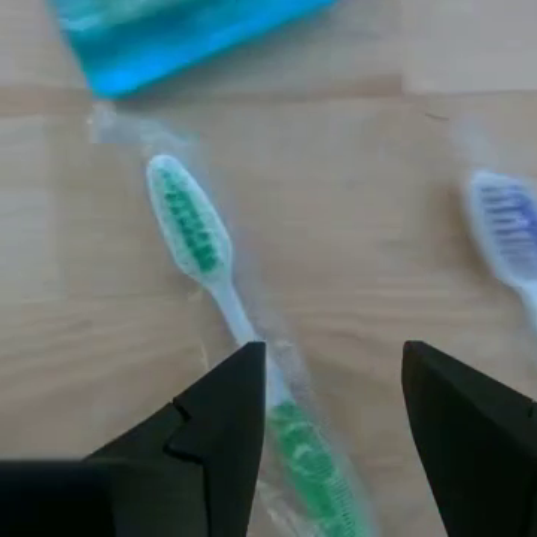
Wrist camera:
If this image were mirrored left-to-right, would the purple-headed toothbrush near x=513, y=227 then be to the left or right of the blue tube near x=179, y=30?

Left.

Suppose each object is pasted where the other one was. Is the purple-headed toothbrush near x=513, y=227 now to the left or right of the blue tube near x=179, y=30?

Left.

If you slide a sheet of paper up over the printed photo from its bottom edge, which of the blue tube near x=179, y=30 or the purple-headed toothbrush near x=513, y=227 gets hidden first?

The purple-headed toothbrush.

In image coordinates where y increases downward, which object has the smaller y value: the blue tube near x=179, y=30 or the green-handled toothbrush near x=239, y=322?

The blue tube.

